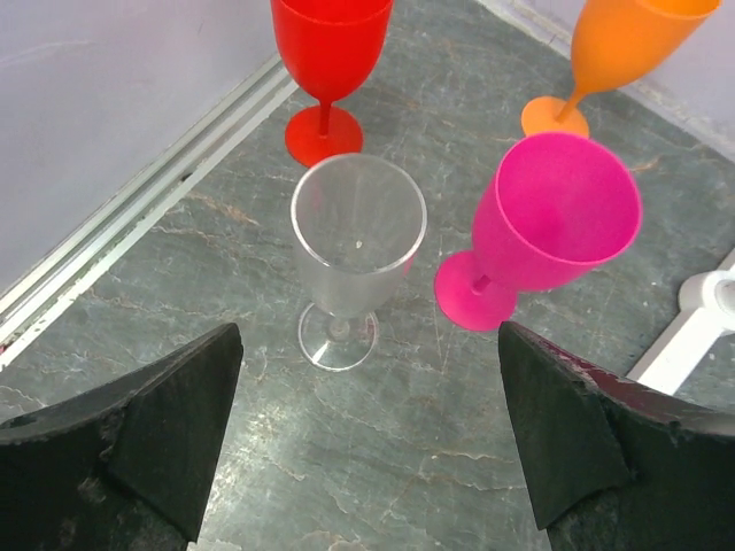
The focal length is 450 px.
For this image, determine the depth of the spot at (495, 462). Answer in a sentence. The distance between the lens and the spot at (495, 462) is 34.7 centimeters.
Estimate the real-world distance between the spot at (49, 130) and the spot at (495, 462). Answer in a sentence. Going straight from the spot at (49, 130) to the spot at (495, 462) covers 42.7 centimeters.
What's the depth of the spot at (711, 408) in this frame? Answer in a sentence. The depth of the spot at (711, 408) is 38.2 centimeters.
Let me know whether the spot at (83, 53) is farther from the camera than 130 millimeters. Yes.
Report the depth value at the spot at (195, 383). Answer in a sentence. The z-distance from the camera to the spot at (195, 383) is 11.3 centimeters.
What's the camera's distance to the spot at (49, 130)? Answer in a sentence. From the viewpoint of this photo, the spot at (49, 130) is 33.7 centimeters away.
